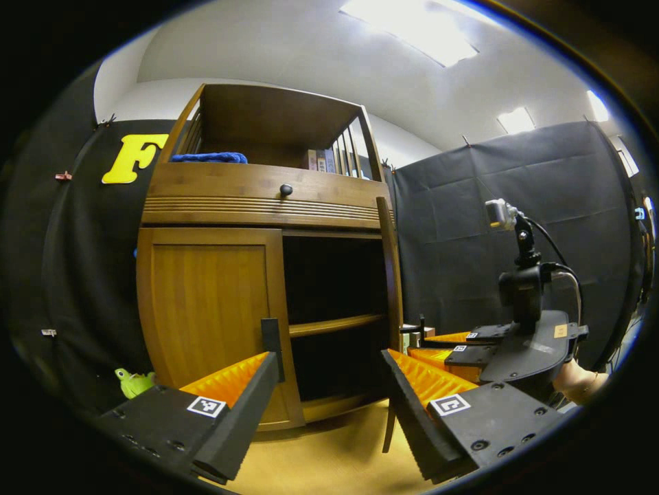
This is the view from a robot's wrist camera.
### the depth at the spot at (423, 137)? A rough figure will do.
Approximately 2.43 meters.

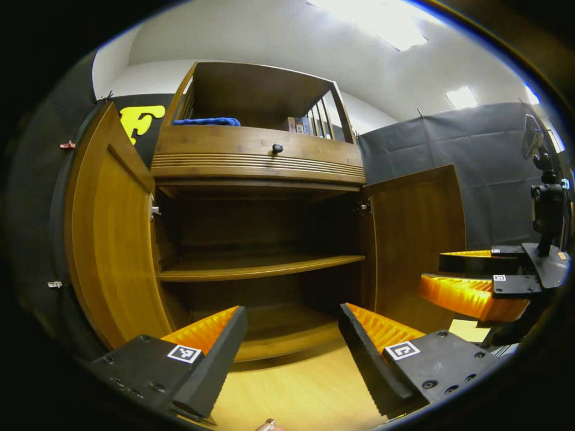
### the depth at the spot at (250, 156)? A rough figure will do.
Approximately 0.41 meters.

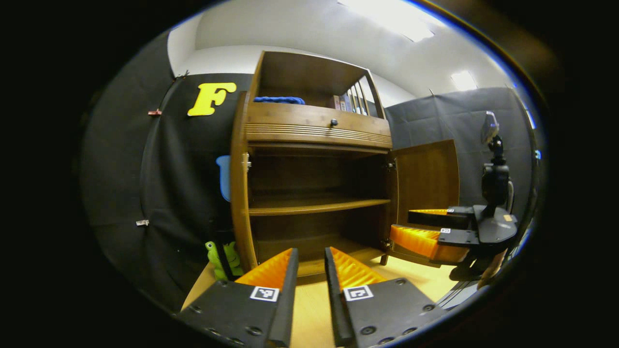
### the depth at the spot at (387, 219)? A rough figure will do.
Approximately 0.58 meters.

